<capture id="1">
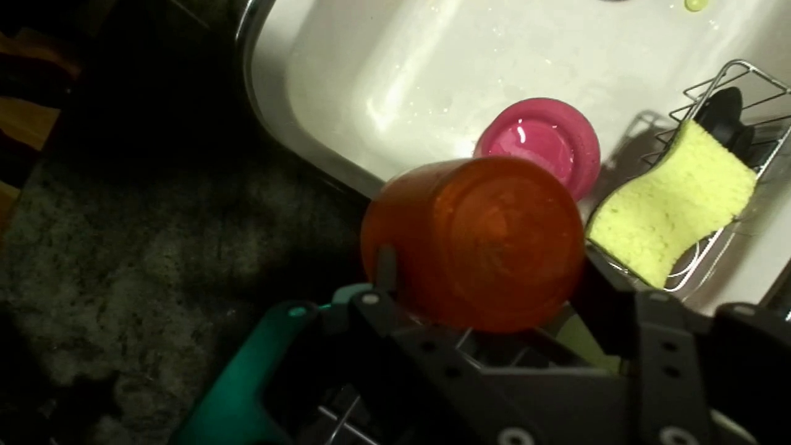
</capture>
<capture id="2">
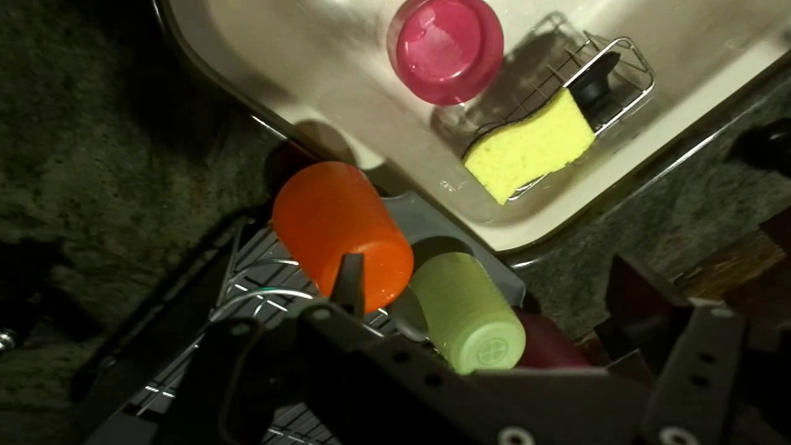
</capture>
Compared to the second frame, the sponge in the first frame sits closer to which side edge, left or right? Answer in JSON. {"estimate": "right"}
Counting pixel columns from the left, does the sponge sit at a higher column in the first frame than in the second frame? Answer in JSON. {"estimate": "yes"}
